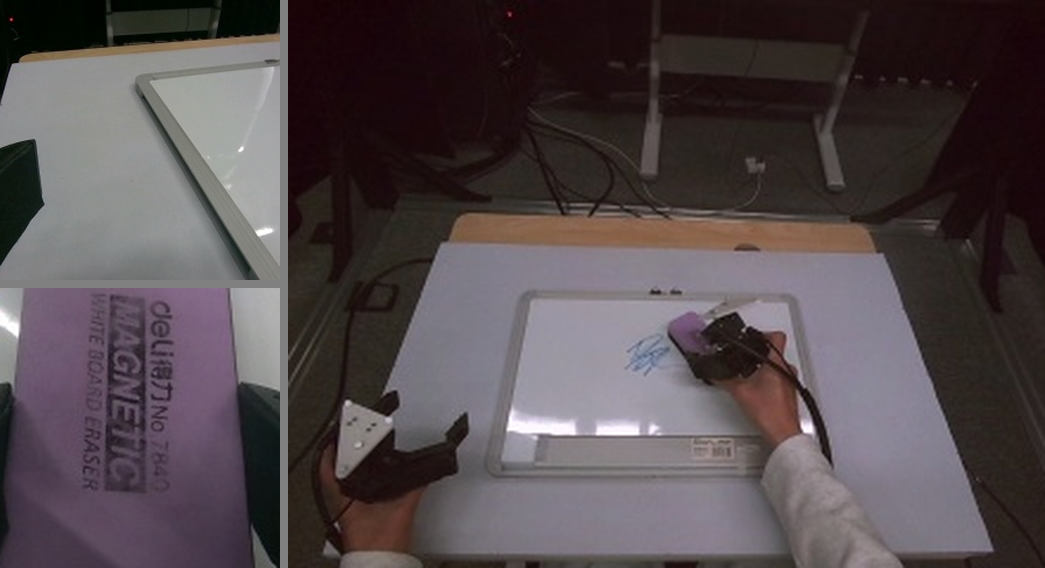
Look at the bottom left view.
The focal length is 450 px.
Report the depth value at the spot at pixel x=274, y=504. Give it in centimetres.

8.3 centimetres.

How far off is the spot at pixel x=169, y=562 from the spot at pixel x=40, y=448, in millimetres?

31 millimetres.

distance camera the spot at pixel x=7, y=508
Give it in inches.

3.2 inches.

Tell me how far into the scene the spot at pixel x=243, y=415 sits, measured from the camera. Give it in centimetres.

9.1 centimetres.

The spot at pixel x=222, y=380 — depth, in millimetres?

93 millimetres.

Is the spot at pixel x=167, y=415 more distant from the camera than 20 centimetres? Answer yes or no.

No.

